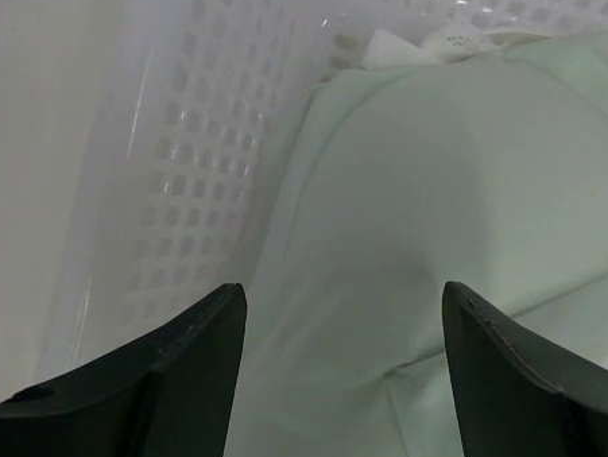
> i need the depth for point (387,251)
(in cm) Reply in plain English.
Point (387,251) is at a depth of 17.1 cm.
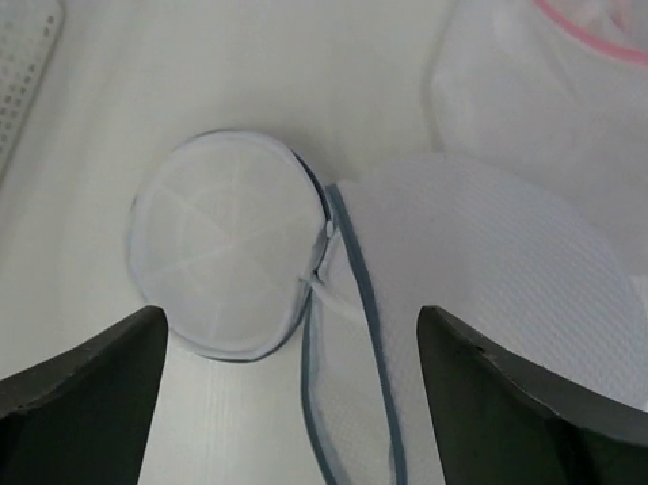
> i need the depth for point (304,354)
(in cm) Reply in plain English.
Point (304,354) is at a depth of 34.2 cm.
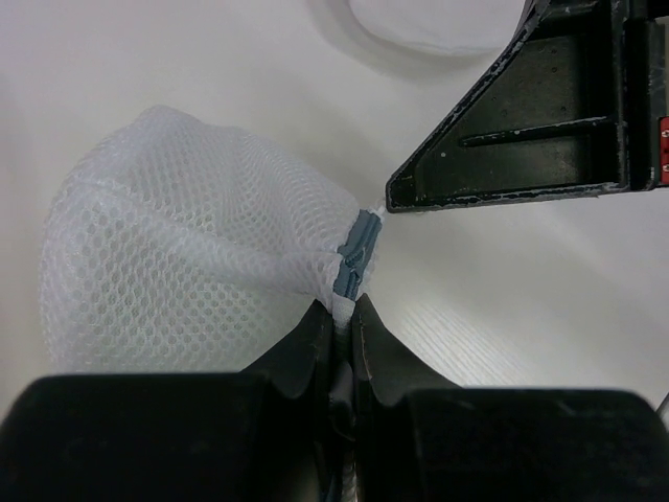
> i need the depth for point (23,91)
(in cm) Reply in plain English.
Point (23,91) is at a depth of 32.6 cm.
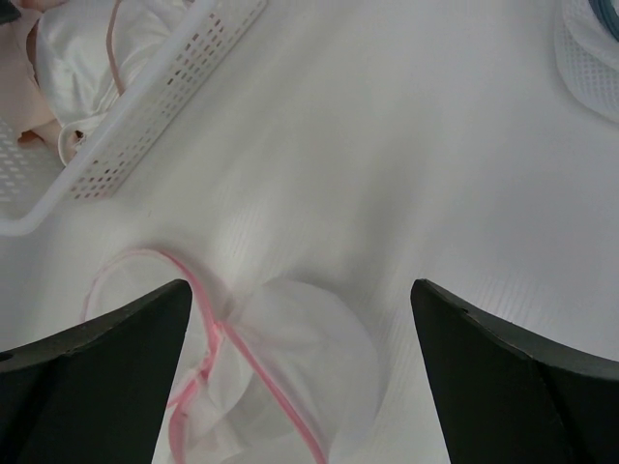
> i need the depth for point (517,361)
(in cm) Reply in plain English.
Point (517,361) is at a depth of 7.6 cm.
